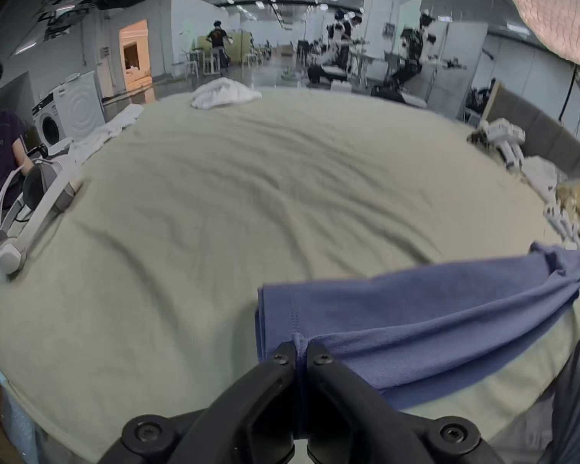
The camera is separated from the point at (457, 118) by 2.04 m.
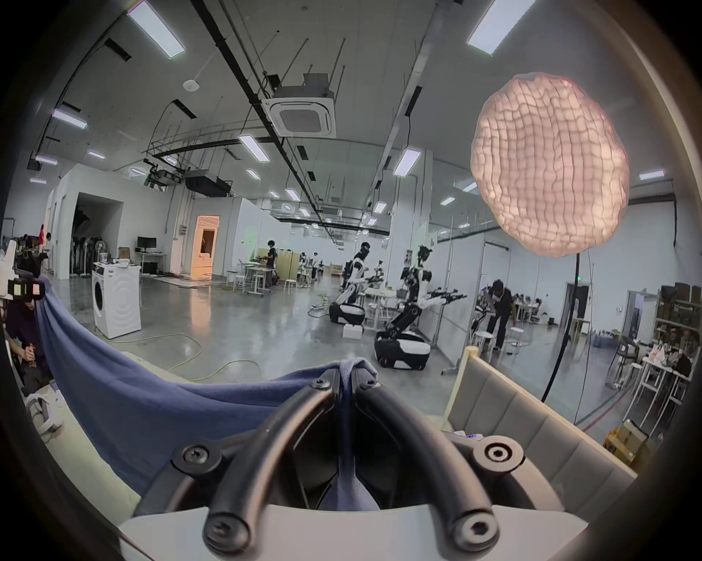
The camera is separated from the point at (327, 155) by 6.08 m.
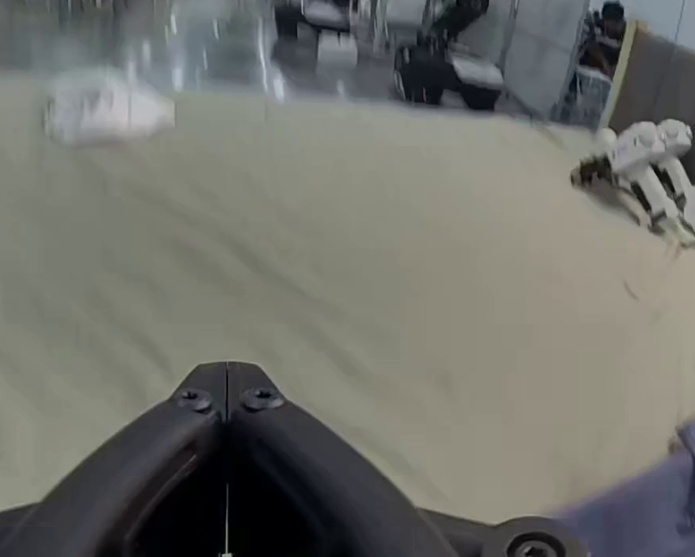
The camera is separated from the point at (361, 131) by 0.89 m.
